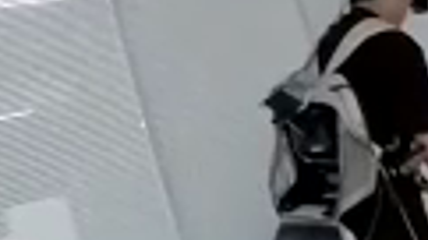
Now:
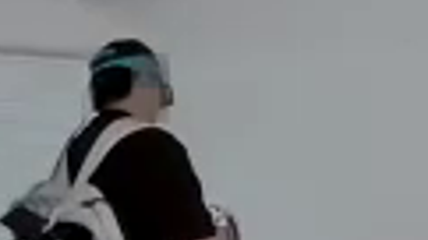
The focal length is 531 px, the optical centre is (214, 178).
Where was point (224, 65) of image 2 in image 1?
out of view
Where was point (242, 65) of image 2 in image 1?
out of view
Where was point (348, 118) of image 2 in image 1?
out of view
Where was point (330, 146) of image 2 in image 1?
out of view
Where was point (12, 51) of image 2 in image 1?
out of view
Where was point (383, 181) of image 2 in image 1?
out of view
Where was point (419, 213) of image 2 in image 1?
out of view
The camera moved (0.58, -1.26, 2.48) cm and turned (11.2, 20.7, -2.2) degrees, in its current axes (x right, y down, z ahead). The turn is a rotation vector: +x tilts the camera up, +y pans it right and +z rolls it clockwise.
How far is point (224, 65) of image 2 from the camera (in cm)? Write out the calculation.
Match in image 1: out of view, so can't triangulate
Depth ≈ 275.0 cm
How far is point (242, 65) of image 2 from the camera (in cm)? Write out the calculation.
Match in image 1: out of view, so can't triangulate
Depth ≈ 267.7 cm
